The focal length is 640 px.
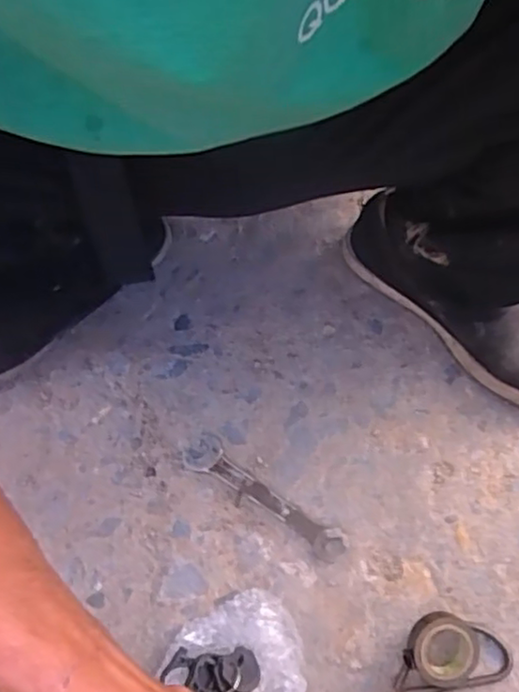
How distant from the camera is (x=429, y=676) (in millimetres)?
439

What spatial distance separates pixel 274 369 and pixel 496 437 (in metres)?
0.203

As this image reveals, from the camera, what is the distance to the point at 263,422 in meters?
0.563

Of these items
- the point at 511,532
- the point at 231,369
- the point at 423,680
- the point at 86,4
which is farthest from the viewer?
the point at 231,369

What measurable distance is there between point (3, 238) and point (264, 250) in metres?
0.261

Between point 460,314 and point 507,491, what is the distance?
15.2cm

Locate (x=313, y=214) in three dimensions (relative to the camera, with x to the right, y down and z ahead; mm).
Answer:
(56, -130, 654)

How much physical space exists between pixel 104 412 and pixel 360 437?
230 millimetres

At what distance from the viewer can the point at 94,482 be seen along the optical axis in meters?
0.556

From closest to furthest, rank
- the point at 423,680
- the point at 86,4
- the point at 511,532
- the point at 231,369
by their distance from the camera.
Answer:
the point at 86,4, the point at 423,680, the point at 511,532, the point at 231,369

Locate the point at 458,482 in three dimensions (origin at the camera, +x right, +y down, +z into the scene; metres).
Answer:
(0.167, 0.115, 0.519)

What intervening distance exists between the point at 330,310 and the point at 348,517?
0.642 feet

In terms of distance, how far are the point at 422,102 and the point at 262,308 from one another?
28.8 centimetres

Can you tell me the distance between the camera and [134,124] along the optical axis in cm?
31.1

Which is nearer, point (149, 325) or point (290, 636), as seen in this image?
point (290, 636)

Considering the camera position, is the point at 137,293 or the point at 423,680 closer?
the point at 423,680

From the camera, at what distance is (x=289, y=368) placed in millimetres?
583

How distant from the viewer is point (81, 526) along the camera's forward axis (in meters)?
0.537

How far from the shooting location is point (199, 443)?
1.827 ft

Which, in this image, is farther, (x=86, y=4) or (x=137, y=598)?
(x=137, y=598)

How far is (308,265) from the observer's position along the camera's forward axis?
63.2cm

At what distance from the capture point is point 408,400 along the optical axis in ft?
1.821

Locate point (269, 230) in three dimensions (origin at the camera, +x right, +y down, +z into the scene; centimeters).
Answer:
(1.2, -11.3, 65.2)
